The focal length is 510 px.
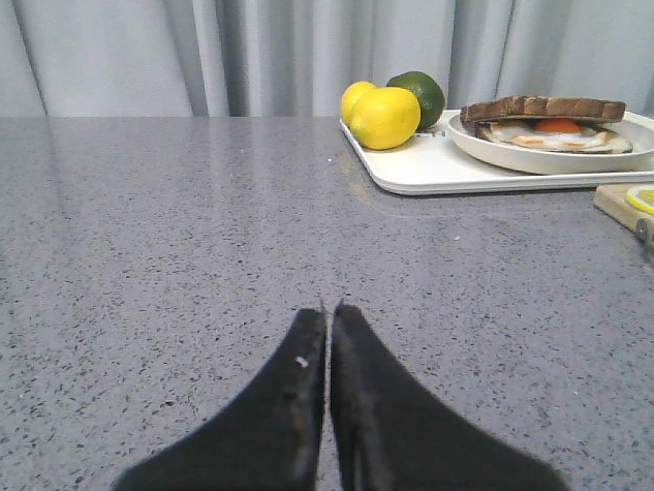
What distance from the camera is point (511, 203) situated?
0.41 meters

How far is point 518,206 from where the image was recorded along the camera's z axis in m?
0.40

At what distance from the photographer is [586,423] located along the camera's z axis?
201 mm

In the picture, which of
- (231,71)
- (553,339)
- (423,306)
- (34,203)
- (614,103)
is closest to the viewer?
(553,339)

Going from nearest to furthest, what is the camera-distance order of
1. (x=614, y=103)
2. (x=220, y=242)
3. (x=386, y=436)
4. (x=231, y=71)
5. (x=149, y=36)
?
(x=386, y=436)
(x=220, y=242)
(x=614, y=103)
(x=149, y=36)
(x=231, y=71)

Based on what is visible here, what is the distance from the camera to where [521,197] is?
41.6cm

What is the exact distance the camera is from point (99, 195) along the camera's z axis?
0.42 metres

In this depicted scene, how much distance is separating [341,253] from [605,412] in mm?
166

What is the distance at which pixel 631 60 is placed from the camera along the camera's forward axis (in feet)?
2.34

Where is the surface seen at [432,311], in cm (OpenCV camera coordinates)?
(5.4, 3.4, 26.2)

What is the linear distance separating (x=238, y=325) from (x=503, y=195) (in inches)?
10.41

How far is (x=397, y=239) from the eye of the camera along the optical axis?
34.0cm

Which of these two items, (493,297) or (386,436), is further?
(493,297)

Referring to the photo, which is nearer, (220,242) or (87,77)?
(220,242)

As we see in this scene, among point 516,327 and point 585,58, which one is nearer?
point 516,327

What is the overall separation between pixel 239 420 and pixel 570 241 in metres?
0.32

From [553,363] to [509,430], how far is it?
0.05 meters

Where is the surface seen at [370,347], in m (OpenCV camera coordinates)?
(0.008, 0.019, 0.097)

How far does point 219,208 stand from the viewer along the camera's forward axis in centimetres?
39.3

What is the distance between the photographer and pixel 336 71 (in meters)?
0.68

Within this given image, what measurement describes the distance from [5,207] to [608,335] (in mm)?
419

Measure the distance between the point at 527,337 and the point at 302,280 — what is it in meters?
0.12

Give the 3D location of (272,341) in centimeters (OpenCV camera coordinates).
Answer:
(-2.6, 4.6, 24.6)
